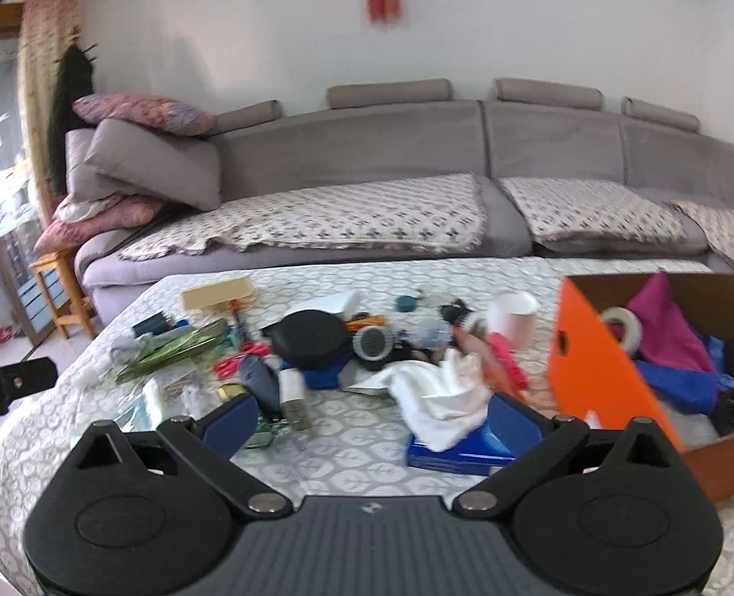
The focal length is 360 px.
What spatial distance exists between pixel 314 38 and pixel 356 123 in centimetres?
40.1

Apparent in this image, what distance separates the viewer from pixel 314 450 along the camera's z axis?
0.215 metres

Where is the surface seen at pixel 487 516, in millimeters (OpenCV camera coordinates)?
(20, 37, 50)

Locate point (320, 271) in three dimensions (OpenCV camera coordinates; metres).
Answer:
(-0.060, -0.035, 0.462)

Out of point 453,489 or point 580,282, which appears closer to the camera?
point 453,489

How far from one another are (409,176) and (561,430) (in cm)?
124.6

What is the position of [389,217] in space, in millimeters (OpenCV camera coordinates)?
(49, -174, 759)

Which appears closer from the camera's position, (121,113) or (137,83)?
(121,113)

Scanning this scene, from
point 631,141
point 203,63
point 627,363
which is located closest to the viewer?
point 627,363

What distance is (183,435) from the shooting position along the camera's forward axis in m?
0.077

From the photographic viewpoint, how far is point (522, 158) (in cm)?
114.2

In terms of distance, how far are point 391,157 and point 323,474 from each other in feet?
3.904

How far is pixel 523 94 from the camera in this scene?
1.056m

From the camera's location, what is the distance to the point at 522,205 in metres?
0.823

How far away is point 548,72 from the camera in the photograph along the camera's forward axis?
103.7 cm

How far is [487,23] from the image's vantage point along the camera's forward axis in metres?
0.981

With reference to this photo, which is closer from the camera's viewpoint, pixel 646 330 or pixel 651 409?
pixel 651 409

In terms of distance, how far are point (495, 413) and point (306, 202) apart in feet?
3.172

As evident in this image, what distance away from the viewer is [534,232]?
2.389ft

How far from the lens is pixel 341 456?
0.209m

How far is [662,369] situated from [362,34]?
4.511 ft

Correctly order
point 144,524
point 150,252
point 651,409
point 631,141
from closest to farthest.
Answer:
point 144,524 < point 651,409 < point 150,252 < point 631,141

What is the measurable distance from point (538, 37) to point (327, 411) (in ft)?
4.800
